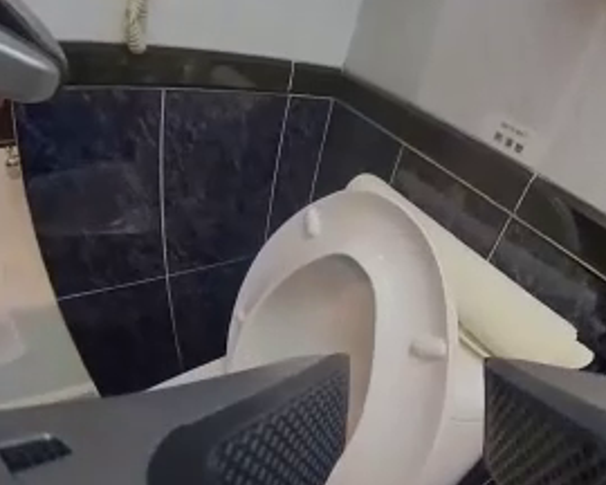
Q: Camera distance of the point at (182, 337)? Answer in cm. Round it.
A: approx. 93cm
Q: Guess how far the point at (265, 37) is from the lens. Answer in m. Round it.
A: approx. 0.55m
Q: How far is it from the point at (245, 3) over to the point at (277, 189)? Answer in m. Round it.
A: approx. 0.39m
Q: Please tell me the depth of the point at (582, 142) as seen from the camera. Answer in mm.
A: approx. 291mm
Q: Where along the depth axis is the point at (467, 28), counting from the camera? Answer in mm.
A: approx. 386mm
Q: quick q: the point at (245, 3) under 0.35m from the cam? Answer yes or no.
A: no
